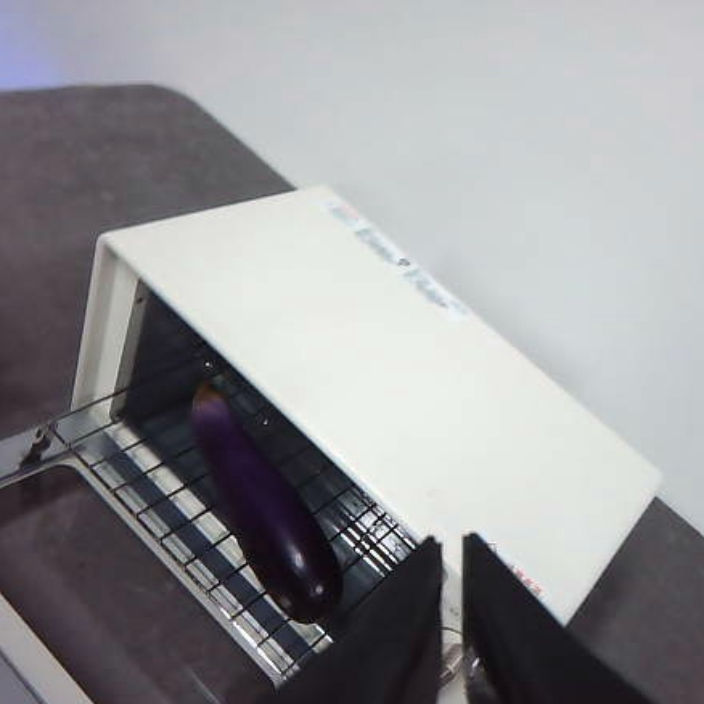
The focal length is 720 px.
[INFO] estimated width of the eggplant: 0.049 m.
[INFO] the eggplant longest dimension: 0.177 m.
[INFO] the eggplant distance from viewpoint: 0.467 m.
